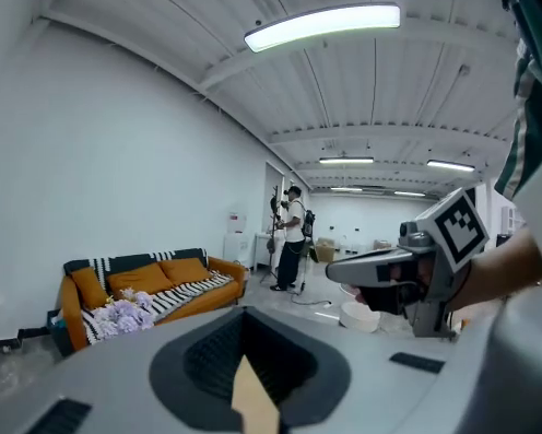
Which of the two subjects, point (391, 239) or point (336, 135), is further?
point (391, 239)

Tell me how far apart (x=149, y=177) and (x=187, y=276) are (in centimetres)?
106.2

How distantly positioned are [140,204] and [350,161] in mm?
3782

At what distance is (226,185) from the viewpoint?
7.861 ft

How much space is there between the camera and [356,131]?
257.1 centimetres

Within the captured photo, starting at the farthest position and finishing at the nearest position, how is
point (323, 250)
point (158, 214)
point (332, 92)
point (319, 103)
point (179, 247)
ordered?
1. point (323, 250)
2. point (319, 103)
3. point (332, 92)
4. point (179, 247)
5. point (158, 214)

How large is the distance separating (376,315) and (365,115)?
8.939 ft

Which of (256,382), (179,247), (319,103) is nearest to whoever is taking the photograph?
(256,382)

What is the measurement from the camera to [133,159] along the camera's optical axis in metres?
1.17

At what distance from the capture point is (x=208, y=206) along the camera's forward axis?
2.08 m

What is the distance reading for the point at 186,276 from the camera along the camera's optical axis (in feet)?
4.62

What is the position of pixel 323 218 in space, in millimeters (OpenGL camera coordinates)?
(1819, -26, -5672)

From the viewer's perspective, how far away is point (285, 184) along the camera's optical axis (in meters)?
4.59

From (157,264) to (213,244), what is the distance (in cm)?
91.2

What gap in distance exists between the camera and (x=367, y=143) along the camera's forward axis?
3.16m

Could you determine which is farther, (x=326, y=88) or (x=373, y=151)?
(x=373, y=151)

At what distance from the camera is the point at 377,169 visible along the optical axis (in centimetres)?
400.6

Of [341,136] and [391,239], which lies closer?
[341,136]

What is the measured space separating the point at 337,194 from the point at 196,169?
4910 millimetres

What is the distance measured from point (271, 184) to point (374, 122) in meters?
2.35

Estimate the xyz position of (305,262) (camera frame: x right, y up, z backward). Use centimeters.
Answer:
(89.2, -115.3, -411.9)

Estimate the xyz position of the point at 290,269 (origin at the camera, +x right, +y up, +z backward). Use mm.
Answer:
(292, -761, -2352)

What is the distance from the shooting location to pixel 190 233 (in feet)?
6.04
